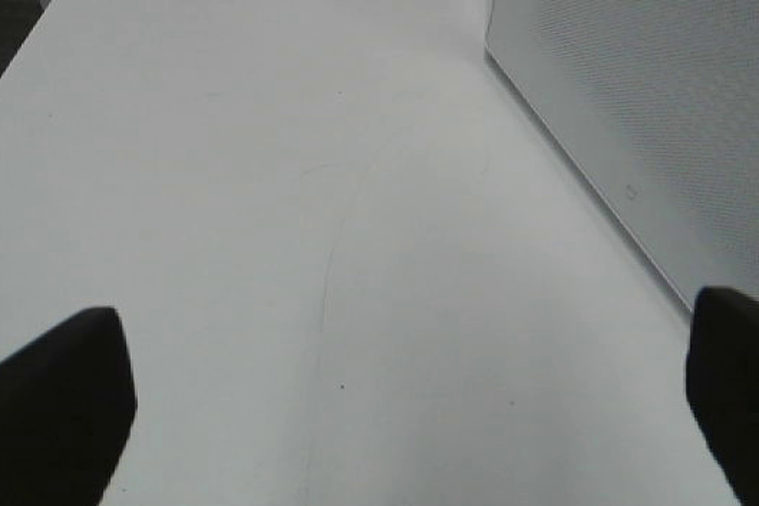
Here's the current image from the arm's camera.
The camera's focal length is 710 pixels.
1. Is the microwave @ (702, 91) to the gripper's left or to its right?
right
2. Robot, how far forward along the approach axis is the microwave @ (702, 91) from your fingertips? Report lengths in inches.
9.7
